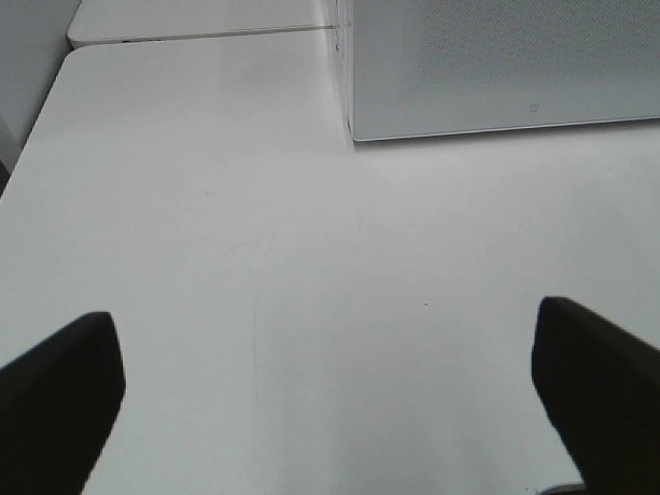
Looking at this photo, is the surface at x=320, y=328 farther from the camera than the surface at x=458, y=111?
Answer: no
Depth estimate for the surface at x=226, y=232, please. (in meters)
Answer: about 0.483 meters
Estimate the distance between the camera and the surface at x=142, y=39. (in meters)
Answer: about 0.692 meters
Now determine: the surface at x=260, y=92 or the surface at x=515, y=283, which is farther from the camera?
Answer: the surface at x=260, y=92
What's the depth of the surface at x=587, y=251 in this frame? (in meters)
Answer: about 0.456 meters
Please estimate how far the surface at x=142, y=39 lies from the surface at x=587, y=251. (in meters)
Answer: about 0.590 meters
